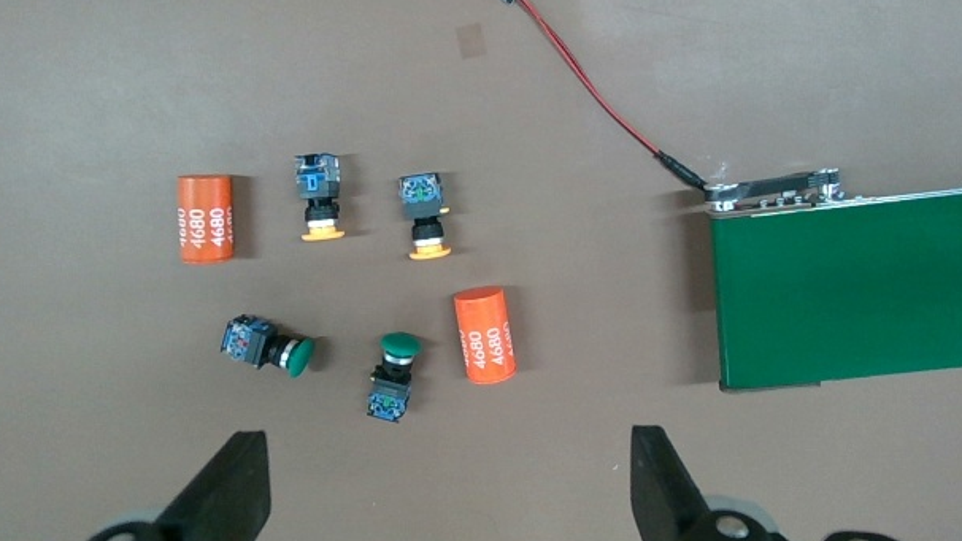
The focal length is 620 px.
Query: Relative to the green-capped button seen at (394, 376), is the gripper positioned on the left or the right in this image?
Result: Right.
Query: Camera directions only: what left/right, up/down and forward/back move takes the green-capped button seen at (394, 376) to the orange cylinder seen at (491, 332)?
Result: Right: 0.092 meters, up: 0.048 meters, back: 0.026 meters.
